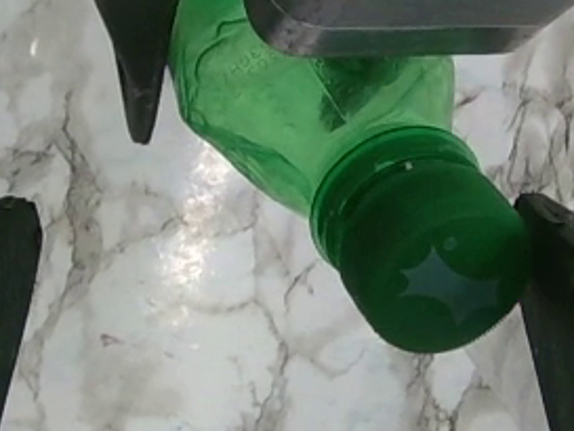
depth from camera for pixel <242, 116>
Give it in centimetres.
16.3 centimetres.
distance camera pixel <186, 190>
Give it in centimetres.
39.5 centimetres.
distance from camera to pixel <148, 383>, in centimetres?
43.4 centimetres.
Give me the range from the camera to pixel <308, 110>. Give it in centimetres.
15.4 centimetres.
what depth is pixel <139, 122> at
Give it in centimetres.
23.2 centimetres.
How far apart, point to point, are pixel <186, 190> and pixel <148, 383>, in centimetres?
10.6 centimetres.
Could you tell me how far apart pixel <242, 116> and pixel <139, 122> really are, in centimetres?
7.6 centimetres.
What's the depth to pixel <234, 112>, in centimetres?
16.4 centimetres.
